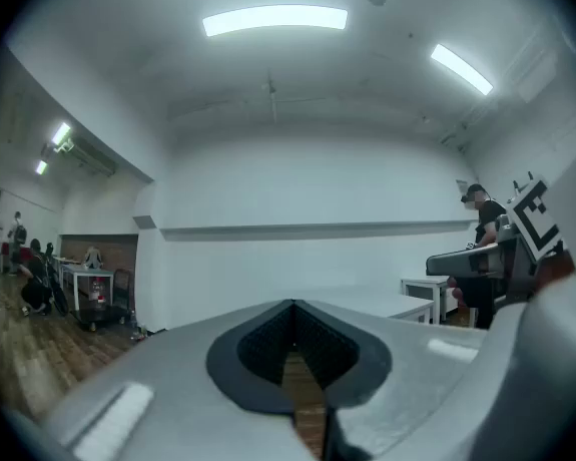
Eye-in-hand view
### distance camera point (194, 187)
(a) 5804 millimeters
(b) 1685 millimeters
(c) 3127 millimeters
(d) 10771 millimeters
b

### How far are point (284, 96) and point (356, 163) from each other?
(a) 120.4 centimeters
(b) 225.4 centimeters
a

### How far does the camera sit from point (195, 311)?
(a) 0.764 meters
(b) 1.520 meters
b

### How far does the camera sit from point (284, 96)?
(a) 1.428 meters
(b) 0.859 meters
a

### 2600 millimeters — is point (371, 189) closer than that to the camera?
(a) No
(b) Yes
b

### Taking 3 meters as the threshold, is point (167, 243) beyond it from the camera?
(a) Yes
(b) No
b

